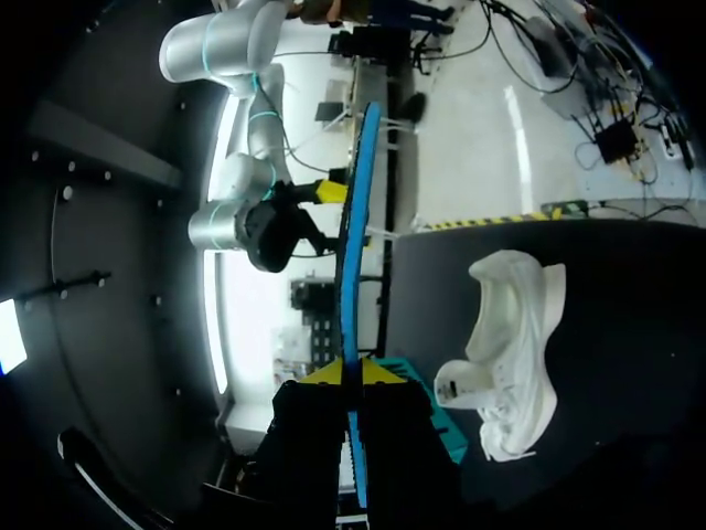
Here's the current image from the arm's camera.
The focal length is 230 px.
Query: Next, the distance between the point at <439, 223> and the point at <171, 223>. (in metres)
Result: 3.3
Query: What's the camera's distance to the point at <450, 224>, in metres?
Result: 1.8
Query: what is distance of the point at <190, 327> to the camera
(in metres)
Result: 2.6
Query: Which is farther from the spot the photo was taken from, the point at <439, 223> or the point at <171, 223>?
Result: point at <171, 223>
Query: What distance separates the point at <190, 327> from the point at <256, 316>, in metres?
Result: 1.0
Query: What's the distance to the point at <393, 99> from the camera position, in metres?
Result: 3.0
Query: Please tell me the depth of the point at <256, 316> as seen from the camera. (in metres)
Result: 3.1
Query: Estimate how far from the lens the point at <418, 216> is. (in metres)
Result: 2.4
